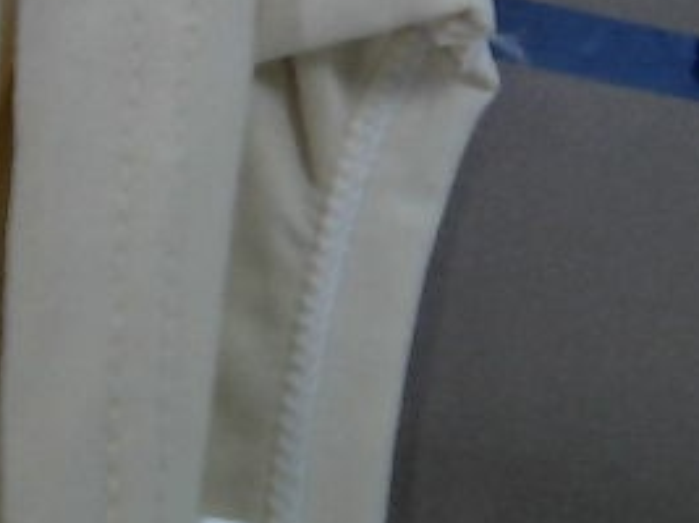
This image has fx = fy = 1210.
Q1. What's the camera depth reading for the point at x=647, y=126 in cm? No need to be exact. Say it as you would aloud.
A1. Eighteen centimetres.

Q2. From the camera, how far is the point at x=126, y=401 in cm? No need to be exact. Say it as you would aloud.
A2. Thirteen centimetres.

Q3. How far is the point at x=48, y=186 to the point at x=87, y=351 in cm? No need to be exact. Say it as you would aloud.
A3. Two centimetres.

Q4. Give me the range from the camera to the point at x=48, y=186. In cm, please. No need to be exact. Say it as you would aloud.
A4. Fourteen centimetres.

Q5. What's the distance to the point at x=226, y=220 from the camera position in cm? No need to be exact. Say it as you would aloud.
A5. Fourteen centimetres.

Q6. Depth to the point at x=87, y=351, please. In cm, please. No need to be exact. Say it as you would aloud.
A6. Thirteen centimetres.

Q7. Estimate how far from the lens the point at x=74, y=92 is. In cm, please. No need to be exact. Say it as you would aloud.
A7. Fourteen centimetres.

